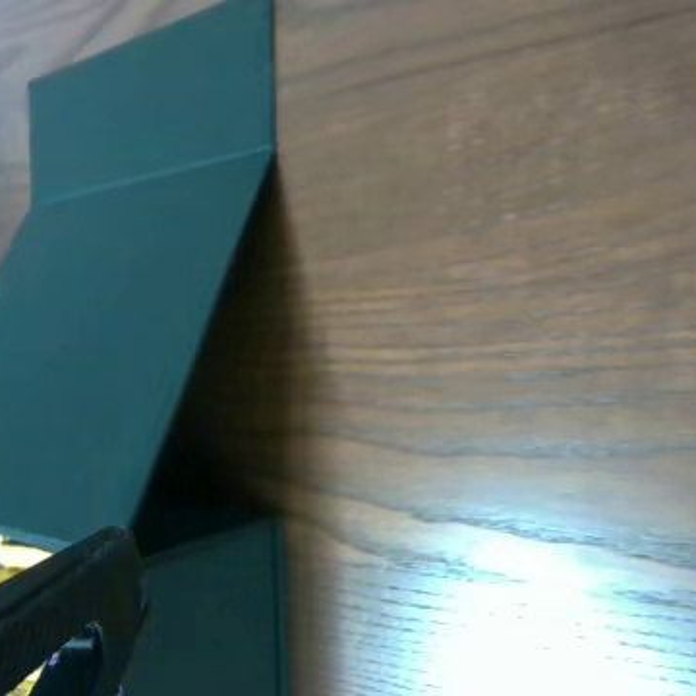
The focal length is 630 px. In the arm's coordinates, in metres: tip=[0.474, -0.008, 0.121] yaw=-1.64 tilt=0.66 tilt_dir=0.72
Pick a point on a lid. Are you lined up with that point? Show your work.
Lid: at (28, 451)
Going straight down, the gripper lands at: (627, 456)
Gap right in the image ≈ -0.234 m
Gap up in the image ≈ -0.007 m
Image right, in the arm's axes = (cos(yaw), sin(yaw)) = (cos(-1.64), sin(-1.64)) = (-0.069, -0.998)
Image up, in the arm's axes = (-sin(yaw), cos(yaw)) = (0.998, -0.069)
Move = gap right × image right + gap up × image up = -0.234 × (-0.069, -0.998) + (-0.007) × (0.998, -0.069) = (0.009, 0.234) m
Goal = tip + move = (0.474, -0.008) + (0.009, 0.234) = (0.483, 0.226) m
Distance to move = √(0.009² + 0.234²) = 0.234 m
Lined up (within 0.02 m)? 0.234 ≥ 0.02, so no
